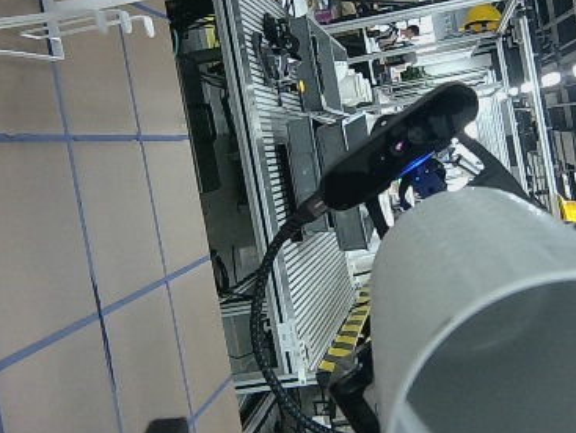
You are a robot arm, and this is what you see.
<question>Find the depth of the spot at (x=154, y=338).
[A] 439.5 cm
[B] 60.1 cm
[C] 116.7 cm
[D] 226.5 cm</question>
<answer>[C] 116.7 cm</answer>
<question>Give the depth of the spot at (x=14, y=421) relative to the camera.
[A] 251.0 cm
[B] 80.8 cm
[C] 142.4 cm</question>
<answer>[B] 80.8 cm</answer>
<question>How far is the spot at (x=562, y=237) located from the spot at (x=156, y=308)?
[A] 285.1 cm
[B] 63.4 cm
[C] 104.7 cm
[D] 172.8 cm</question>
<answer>[C] 104.7 cm</answer>
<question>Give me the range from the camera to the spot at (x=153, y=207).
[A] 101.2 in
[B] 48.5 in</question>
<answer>[B] 48.5 in</answer>
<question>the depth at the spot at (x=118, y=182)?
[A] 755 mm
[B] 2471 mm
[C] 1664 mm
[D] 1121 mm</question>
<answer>[D] 1121 mm</answer>
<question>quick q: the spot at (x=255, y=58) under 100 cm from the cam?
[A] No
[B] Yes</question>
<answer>[A] No</answer>
